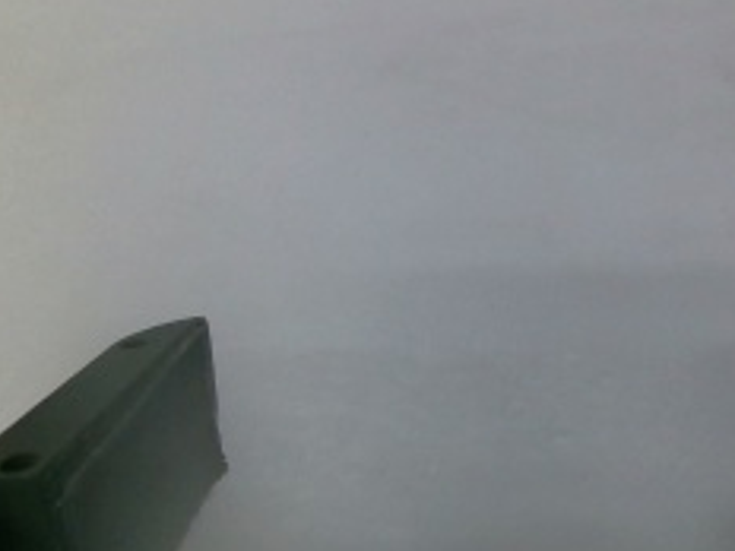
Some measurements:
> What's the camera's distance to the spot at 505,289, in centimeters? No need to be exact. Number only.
15
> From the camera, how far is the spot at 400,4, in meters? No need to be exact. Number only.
0.25
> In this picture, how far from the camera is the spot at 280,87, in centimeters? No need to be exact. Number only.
22
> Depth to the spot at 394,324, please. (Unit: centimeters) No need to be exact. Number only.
15
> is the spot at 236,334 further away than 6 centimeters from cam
Yes.
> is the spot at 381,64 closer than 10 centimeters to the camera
No.
